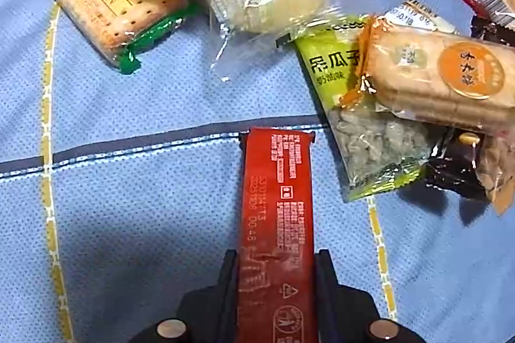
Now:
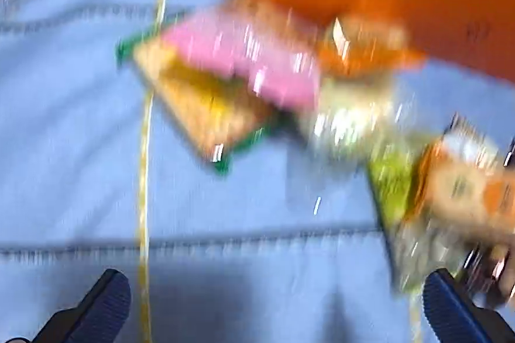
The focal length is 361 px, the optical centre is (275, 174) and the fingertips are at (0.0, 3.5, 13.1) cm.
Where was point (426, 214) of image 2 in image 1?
[372, 95]
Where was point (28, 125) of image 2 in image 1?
out of view
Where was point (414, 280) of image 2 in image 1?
[368, 176]
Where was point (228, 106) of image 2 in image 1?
[131, 1]
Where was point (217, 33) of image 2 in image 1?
out of view
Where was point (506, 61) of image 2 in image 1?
out of view
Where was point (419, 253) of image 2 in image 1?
[370, 142]
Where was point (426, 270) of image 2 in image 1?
[381, 163]
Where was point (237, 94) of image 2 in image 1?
out of view
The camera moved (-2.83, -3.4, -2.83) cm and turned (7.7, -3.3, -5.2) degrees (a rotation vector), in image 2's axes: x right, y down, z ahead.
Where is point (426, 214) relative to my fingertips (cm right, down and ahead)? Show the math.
Same point in image 1: (372, 95)
Lens distortion: too large to triangulate
Depth by eye ~ 18.9 cm
Right of the camera ~ 8.4 cm
Down from the camera ~ 2.2 cm
Offset = (right, down, depth) - fingertips = (8.4, 2.2, 18.9) - (0.0, 3.5, 13.1) = (8.4, -1.3, 5.8) cm
Between the fingers? no
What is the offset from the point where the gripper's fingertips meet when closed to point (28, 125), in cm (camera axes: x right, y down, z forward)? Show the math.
Same point in image 1: out of view, so can't triangulate
Depth by eye ~ 18.4 cm
Right of the camera ~ -15.3 cm
Down from the camera ~ -3.1 cm
Offset = (right, down, depth) - fingertips = (-15.3, -3.1, 18.4) - (0.0, 3.5, 13.1) = (-15.3, -6.6, 5.3) cm
Between the fingers? no
